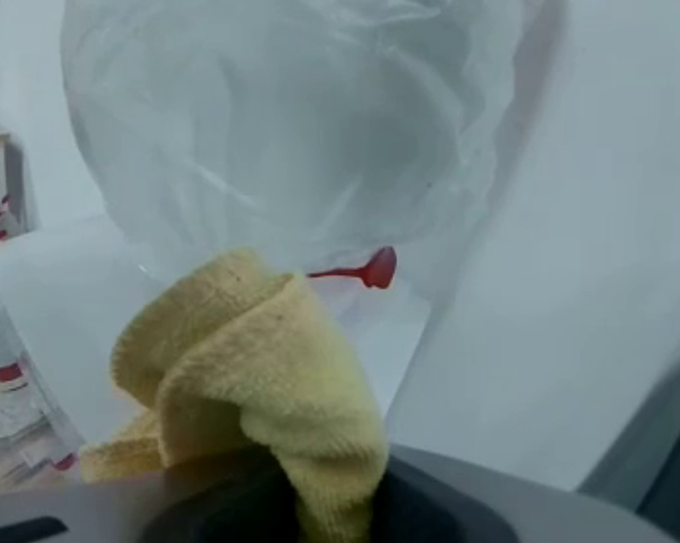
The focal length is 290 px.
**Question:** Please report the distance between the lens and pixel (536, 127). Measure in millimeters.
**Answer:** 228 mm

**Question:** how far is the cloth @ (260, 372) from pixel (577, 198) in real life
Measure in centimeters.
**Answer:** 29.5 cm

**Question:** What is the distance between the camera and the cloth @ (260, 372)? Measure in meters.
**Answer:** 0.073 m

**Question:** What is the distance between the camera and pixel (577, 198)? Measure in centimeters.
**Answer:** 22.8 cm

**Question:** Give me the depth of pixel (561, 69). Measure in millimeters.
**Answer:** 204 mm

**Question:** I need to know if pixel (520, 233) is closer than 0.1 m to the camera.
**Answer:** no

